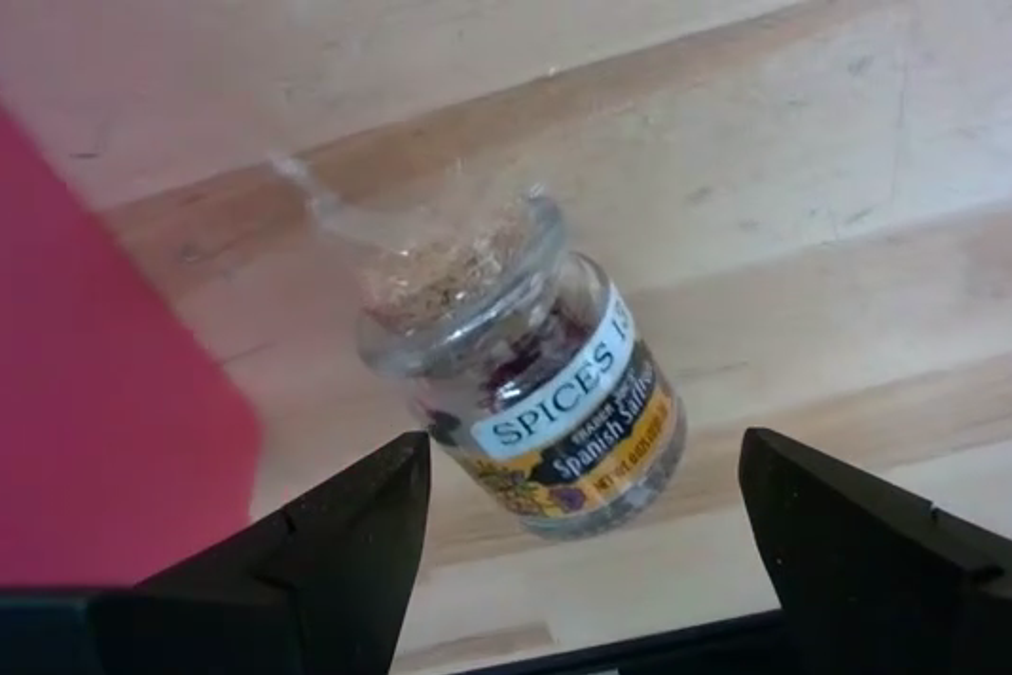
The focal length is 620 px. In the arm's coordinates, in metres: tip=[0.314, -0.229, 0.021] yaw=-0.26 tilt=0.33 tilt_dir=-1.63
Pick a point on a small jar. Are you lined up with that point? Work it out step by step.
Small jar: pixel (495, 325)
Spot straight below the gripper: (588, 453)
Error right in the picture: about -0.015 m
Error up in the picture: about 0.028 m
Picture right, in the arm's axes = (cos(yaw), sin(yaw)) = (cos(-0.26), sin(-0.26)) = (0.966, -0.257)
Picture up, in the arm's axes = (-sin(yaw), cos(yaw)) = (0.257, 0.966)
Move = error right * picture right + error up * picture up = -0.015 * (0.966, -0.257) + 0.028 * (0.257, 0.966) = (-0.007, 0.031) m
Target = tip + move = (0.314, -0.229) + (-0.007, 0.031) = (0.307, -0.198) m
Distance to move = sqrt((-0.007)^2 + 0.031^2) = 0.032 m
Lined up (within 0.02 m)? 0.032 >= 0.02, so no
